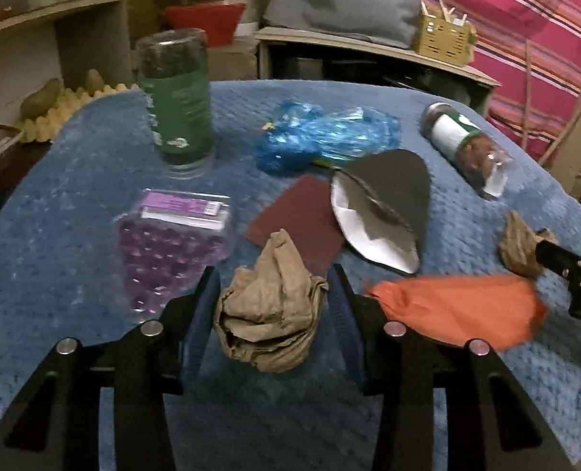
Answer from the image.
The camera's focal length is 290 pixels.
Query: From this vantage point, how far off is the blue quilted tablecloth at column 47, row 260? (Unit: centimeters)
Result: The blue quilted tablecloth at column 47, row 260 lies at roughly 16.8 cm from the camera.
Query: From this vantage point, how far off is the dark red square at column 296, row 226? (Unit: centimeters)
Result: The dark red square at column 296, row 226 lies at roughly 20.9 cm from the camera.
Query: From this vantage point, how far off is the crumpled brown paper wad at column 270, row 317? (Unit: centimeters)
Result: The crumpled brown paper wad at column 270, row 317 lies at roughly 10.5 cm from the camera.
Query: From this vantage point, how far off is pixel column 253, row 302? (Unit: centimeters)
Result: Pixel column 253, row 302 lies at roughly 10.5 cm from the camera.
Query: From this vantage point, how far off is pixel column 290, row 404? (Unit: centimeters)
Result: Pixel column 290, row 404 lies at roughly 13.3 cm from the camera.
